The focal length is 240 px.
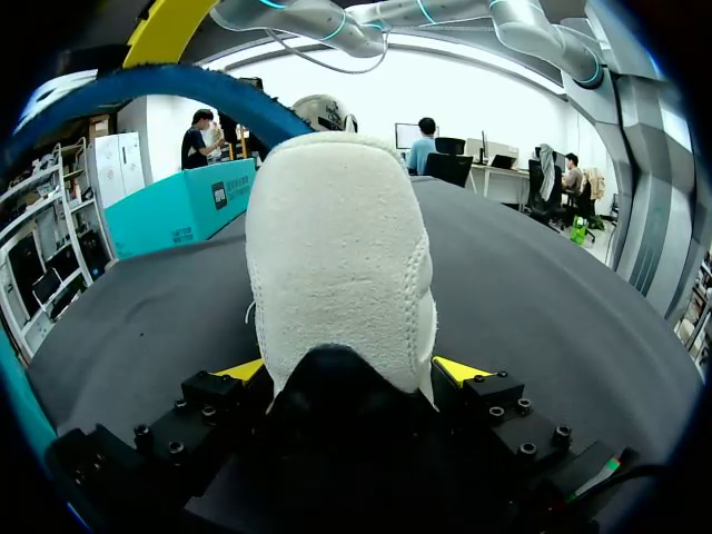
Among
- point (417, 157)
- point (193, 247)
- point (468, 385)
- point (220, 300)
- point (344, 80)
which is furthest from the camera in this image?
point (344, 80)

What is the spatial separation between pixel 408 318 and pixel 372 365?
0.74 inches

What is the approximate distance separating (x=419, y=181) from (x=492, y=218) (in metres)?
0.46

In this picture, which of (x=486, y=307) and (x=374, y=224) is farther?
(x=486, y=307)

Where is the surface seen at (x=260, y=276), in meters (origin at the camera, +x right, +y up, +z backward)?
(-0.030, -0.001, -0.072)

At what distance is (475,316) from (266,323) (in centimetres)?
15.3

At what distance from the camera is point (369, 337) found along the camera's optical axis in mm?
70

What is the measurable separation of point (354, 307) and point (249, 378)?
52 mm

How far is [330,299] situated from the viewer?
6.9cm

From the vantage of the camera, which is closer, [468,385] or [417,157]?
[468,385]

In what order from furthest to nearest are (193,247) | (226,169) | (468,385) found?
(226,169) > (193,247) > (468,385)

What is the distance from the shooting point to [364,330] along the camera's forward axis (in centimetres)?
7.0

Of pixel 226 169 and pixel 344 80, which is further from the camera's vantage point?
pixel 344 80

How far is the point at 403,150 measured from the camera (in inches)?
104.19

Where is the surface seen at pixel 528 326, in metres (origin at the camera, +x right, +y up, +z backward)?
(0.135, -0.042, -0.142)

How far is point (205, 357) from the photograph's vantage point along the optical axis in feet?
0.45

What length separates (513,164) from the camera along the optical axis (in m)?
2.47

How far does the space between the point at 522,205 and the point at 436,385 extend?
452.9 cm

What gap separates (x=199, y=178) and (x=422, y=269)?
44.6 centimetres

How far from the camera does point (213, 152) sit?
2.58 metres

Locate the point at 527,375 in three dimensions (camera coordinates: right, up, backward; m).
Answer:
(0.108, -0.064, -0.106)

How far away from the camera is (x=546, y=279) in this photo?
19.2 cm

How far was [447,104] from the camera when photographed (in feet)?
8.10
